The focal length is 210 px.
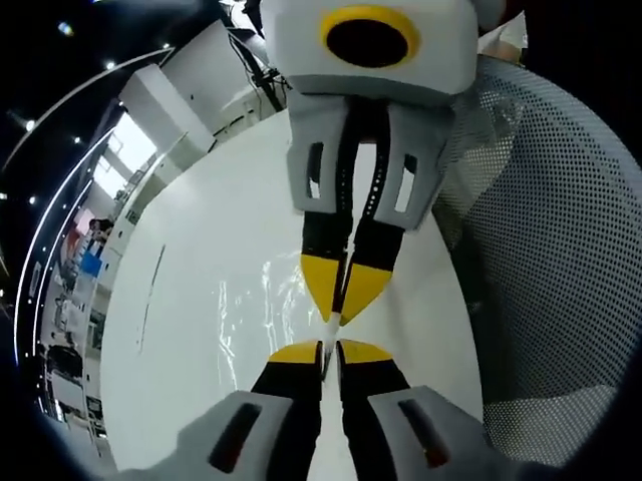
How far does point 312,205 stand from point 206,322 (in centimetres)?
26.2

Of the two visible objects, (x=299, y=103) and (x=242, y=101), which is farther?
(x=242, y=101)

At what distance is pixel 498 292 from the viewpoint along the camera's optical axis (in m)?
0.138

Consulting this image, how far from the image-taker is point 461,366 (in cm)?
12.6

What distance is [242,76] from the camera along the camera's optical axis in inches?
124.03

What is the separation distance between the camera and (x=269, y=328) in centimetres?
21.6

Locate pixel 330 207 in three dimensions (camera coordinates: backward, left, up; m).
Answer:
(-0.107, -0.002, 0.017)

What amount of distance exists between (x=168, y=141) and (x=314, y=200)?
4.772 metres

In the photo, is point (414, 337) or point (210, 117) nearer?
point (414, 337)

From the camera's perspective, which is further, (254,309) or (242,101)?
(242,101)

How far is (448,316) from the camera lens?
0.154 m

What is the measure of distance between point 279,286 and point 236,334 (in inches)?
3.35

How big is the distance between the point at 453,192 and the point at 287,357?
8.91 inches

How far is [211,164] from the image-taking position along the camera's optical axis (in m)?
0.618

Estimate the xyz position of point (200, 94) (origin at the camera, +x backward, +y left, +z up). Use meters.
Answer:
(-3.198, 2.789, 3.250)

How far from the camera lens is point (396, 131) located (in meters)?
0.086

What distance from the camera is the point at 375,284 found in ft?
0.368
